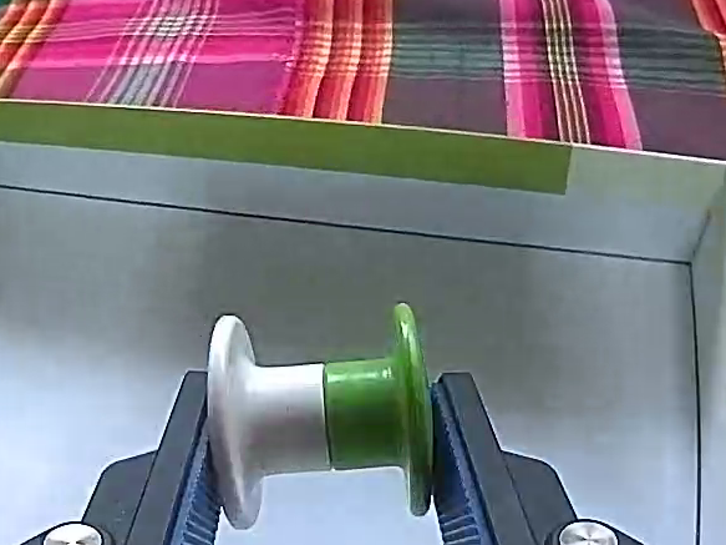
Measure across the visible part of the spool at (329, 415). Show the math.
Actual size ≈ 3.1 cm
Edge pixels: (207, 423), (431, 409)
Size in pixels = √((431 - 207)² + (423 - 409)²) = 224 px
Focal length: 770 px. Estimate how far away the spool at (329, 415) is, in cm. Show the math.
Depth = focal length × actual size / size in pixels = 770 × 3.1 / 224 = 10.7 cm
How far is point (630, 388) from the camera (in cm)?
15.6
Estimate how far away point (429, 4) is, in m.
0.261
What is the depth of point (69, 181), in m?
0.208
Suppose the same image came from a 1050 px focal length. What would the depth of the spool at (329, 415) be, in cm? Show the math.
Depth = focal length × actual size / size in pixels = 1050 × 3.1 / 224 = 14.5 cm
